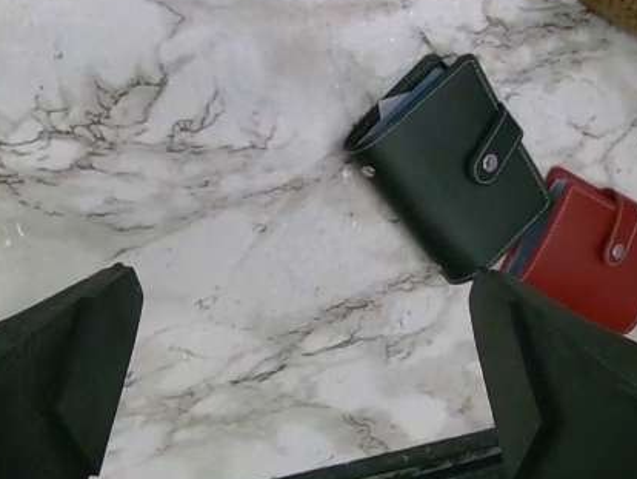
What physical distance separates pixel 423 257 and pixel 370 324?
0.157 feet

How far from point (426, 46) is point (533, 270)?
0.14 m

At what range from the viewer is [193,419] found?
0.32 m

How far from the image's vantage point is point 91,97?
10.22 inches

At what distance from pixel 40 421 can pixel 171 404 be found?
22.4cm

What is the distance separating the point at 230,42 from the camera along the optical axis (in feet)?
0.89

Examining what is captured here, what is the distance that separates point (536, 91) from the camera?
1.092 ft

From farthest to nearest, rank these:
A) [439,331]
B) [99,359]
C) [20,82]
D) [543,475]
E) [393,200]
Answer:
[439,331], [393,200], [20,82], [99,359], [543,475]

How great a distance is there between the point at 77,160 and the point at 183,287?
0.08 meters

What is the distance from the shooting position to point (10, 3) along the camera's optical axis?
0.784 ft

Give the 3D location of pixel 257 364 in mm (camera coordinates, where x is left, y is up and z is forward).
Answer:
(32, -66, 325)

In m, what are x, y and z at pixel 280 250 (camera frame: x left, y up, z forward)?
(0.019, -0.005, 0.310)

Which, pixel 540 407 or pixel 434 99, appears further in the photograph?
pixel 434 99

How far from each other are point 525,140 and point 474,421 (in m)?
0.18

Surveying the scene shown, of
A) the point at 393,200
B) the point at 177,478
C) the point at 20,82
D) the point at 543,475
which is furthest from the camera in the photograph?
the point at 177,478

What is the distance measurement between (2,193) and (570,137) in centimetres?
30.1

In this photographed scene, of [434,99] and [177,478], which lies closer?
[434,99]

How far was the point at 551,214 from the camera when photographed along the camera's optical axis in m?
0.34

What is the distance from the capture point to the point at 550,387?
9.8 cm

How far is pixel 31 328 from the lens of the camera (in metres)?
0.10

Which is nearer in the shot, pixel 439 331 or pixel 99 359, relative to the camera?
pixel 99 359

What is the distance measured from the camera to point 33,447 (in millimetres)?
98

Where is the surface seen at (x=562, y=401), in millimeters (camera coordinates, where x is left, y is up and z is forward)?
(-38, -25, 93)
